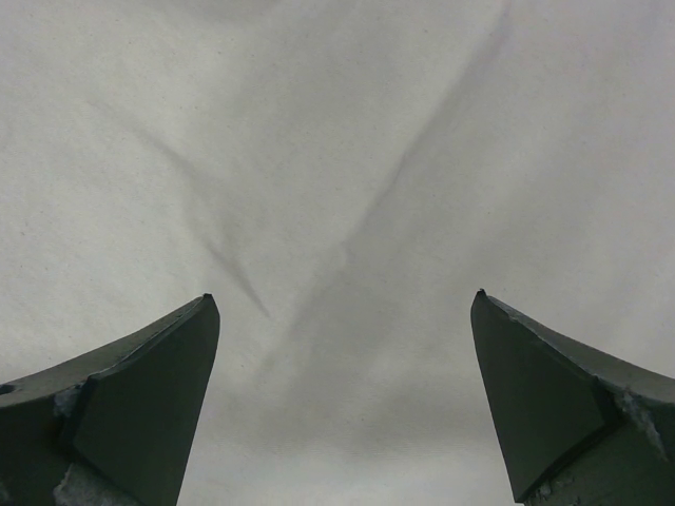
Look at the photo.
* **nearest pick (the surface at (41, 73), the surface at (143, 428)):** The surface at (143, 428)
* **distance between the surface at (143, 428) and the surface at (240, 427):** 0.140 metres
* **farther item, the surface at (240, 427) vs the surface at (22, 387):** The surface at (240, 427)
